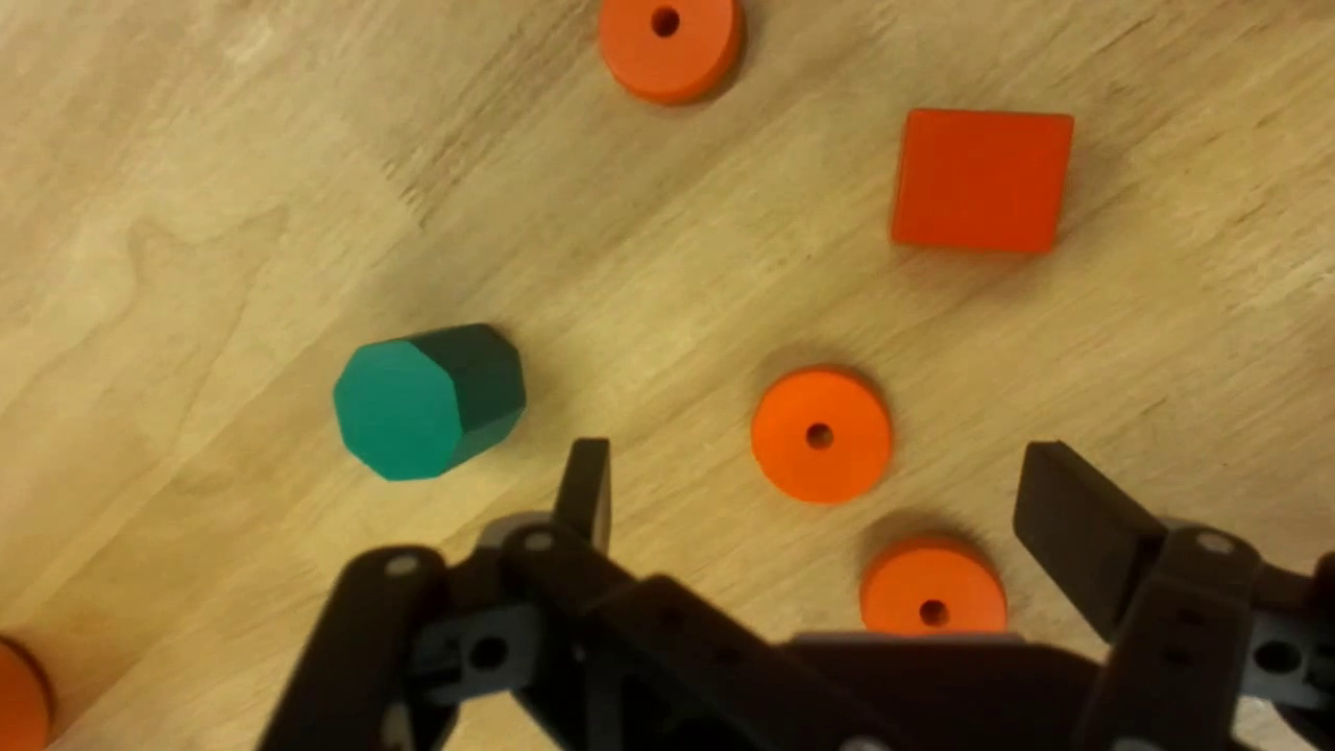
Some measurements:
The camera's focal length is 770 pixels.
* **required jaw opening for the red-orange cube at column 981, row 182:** 3.3 centimetres.
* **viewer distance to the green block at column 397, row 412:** 20.0 centimetres.
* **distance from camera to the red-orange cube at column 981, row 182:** 16.1 centimetres.
